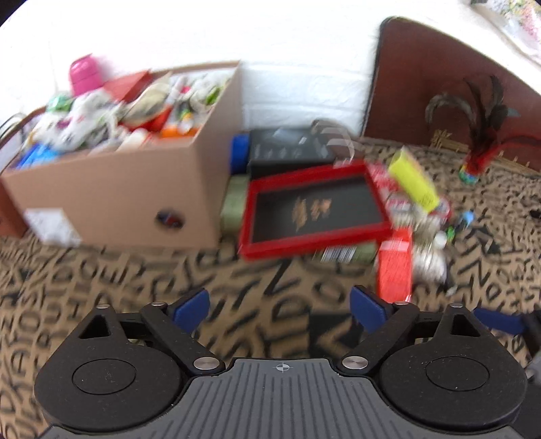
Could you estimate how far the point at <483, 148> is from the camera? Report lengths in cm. 31 cm.
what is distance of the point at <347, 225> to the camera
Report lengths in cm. 23 cm.
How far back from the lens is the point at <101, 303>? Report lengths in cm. 19 cm.
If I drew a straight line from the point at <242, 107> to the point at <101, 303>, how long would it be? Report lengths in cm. 38 cm.
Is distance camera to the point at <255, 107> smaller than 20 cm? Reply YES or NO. NO.
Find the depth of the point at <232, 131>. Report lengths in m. 0.29 m.
